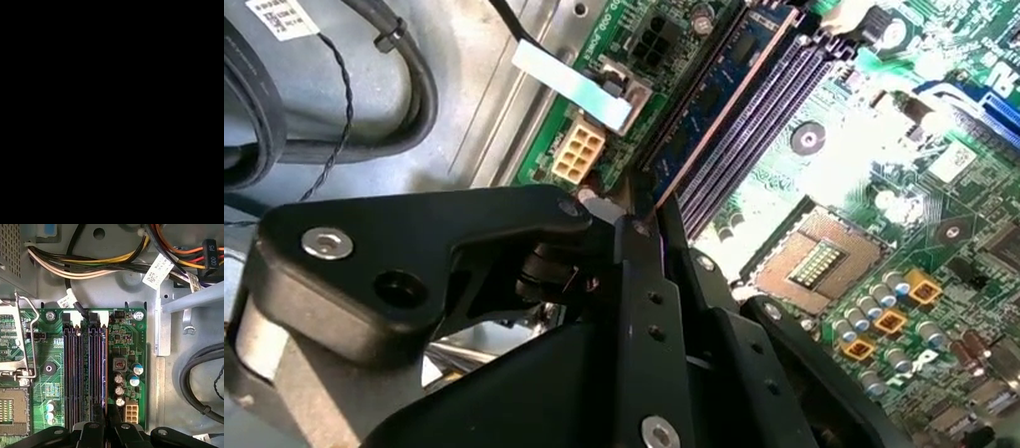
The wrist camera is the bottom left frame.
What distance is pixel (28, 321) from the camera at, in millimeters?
163 mm

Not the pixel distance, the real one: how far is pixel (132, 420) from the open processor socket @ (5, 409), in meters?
0.107 m

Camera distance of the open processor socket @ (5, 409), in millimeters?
171 mm

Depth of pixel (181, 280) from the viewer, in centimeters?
17.6 cm

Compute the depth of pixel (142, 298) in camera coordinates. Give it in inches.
7.5 in

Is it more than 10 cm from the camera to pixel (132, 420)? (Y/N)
Y

